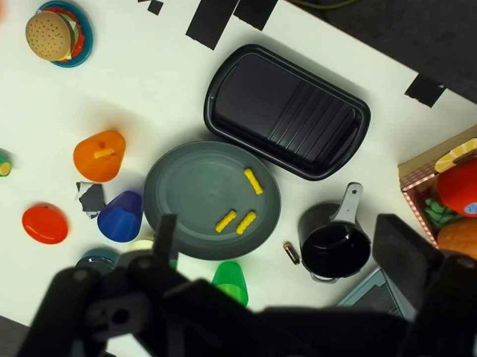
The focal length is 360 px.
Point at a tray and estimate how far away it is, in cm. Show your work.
Position in the image: (262, 93)
Opposite edges: (213, 76), (355, 152)
Apparent size = √((355 - 213)² + (152 - 76)²) = 161 px
True size ≈ 25.8 cm
Distance = focal length × true size / apparent size = 360 × 25.8 / 161 = 57.7 cm
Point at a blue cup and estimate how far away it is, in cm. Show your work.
Position in the image: (119, 222)
Opposite edges: (104, 236), (141, 202)
Apparent size = √((141 - 104)² + (236 - 202)²) = 50 px
True size ≈ 9.1 cm
Distance = focal length × true size / apparent size = 360 × 9.1 / 50 = 65.5 cm
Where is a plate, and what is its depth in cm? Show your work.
Position in the image: (192, 188)
Opposite edges: (143, 200), (280, 200)
Apparent size = 280 - 143 = 137 px
True size ≈ 24.8 cm
Distance = focal length × true size / apparent size = 360 × 24.8 / 137 = 65.2 cm
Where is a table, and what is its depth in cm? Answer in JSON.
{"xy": [142, 89], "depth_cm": 60.6}
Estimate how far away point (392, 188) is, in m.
0.642
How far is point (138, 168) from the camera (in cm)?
67.8
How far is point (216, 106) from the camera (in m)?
0.593
